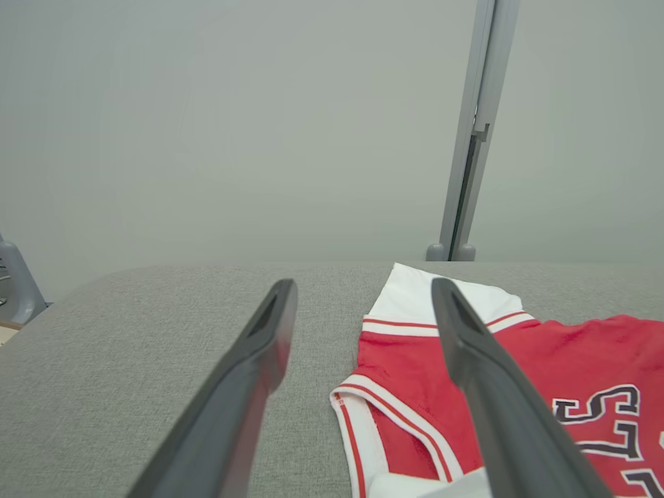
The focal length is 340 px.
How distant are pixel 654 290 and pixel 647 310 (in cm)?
7.3

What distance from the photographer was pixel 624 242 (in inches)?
29.16

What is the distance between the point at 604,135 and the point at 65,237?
119.3cm

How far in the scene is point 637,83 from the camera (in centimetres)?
58.7

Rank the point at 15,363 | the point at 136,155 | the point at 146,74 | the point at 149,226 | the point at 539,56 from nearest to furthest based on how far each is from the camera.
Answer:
the point at 15,363, the point at 539,56, the point at 146,74, the point at 136,155, the point at 149,226

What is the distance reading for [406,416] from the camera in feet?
0.74

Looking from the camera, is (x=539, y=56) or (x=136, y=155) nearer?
(x=539, y=56)

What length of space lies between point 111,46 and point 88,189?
0.29 m

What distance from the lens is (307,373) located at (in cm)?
26.9

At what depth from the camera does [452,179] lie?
27.87 inches

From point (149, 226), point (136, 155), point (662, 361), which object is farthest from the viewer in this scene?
point (149, 226)

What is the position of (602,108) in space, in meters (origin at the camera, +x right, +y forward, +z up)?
(0.538, 0.615, 0.282)

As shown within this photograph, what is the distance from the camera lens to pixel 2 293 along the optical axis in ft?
2.81

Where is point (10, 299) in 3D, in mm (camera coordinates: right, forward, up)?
(-766, 861, -121)

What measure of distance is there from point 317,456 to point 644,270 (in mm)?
511

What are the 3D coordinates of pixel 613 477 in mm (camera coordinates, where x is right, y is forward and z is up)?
(171, 175, -140)

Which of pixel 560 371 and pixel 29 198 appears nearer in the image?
pixel 560 371

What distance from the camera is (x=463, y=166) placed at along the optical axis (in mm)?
696

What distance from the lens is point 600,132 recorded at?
25.01 inches

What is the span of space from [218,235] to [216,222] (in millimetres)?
32

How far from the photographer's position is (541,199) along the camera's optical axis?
27.98 inches

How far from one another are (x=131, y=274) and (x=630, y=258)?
1.05 meters

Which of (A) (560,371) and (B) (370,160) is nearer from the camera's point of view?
(A) (560,371)
